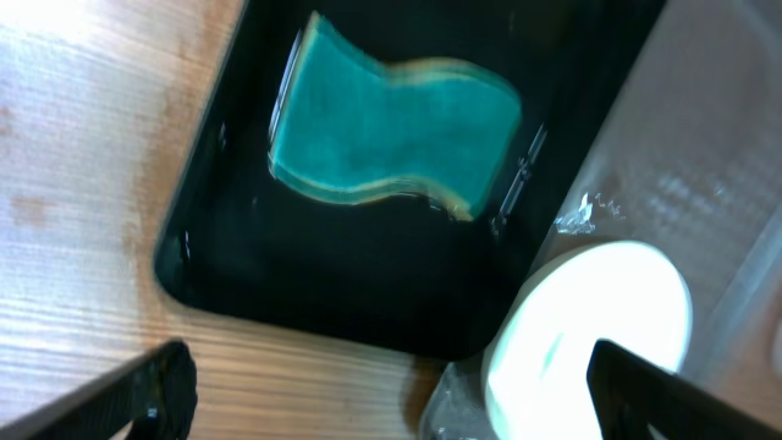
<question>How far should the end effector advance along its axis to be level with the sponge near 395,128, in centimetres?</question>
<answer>11.7 cm</answer>
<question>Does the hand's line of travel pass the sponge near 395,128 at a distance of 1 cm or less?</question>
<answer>no</answer>
